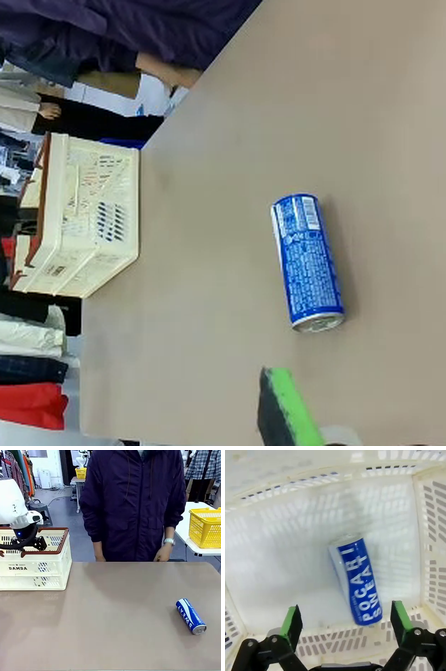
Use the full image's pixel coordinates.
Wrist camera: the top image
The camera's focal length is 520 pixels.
the basket at pixel (93, 212) depth (centimeters) = 98
nearer of the spot at (209, 155) and the spot at (117, 269) = spot at (209, 155)
dist the spot at (286, 320) to the spot at (264, 117) (centimeters) = 27
the spot at (293, 171) / the basket at pixel (93, 212) distance (centimeters) = 51
closer one (the spot at (303, 338), the spot at (214, 271)) = spot at (303, 338)
the spot at (117, 269) to the spot at (209, 155) straight line (centimeters) = 40
